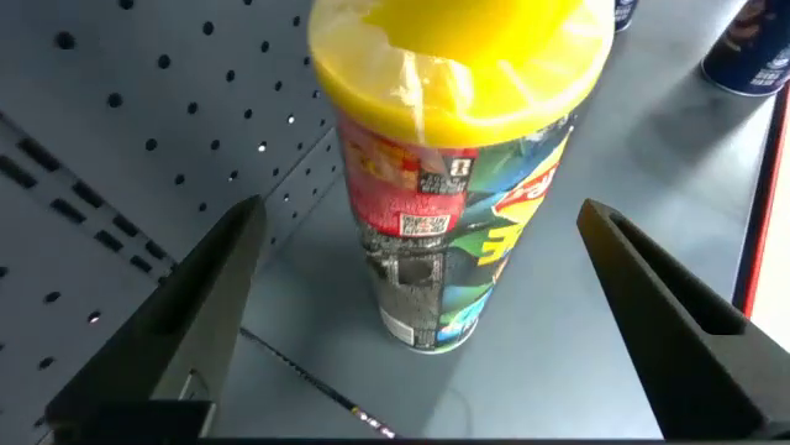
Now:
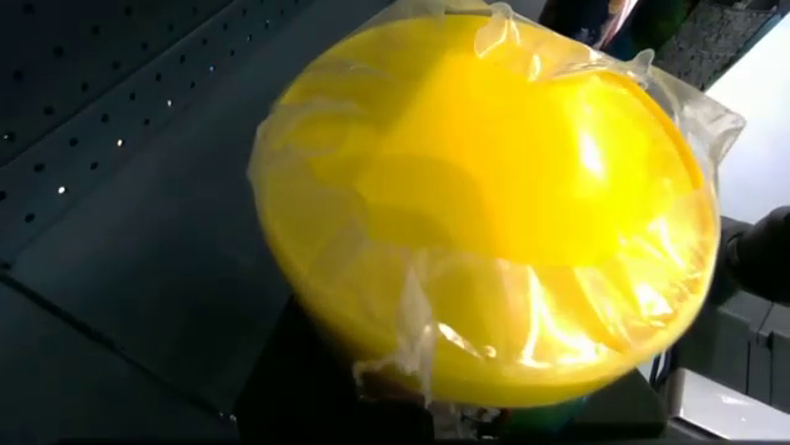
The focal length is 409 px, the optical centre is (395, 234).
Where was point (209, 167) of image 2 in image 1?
hidden
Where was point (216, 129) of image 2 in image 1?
hidden
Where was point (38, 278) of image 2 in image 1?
[268, 338]
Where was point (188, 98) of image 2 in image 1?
hidden
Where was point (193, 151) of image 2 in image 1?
hidden
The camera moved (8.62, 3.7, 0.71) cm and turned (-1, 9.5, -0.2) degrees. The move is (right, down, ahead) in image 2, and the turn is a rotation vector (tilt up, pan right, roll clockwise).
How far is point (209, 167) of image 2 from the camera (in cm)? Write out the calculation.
Same point in image 1: hidden, so can't triangulate
Depth by eye ≈ 29.6 cm
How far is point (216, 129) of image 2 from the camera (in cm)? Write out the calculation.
Same point in image 1: hidden, so can't triangulate
Depth by eye ≈ 31.6 cm
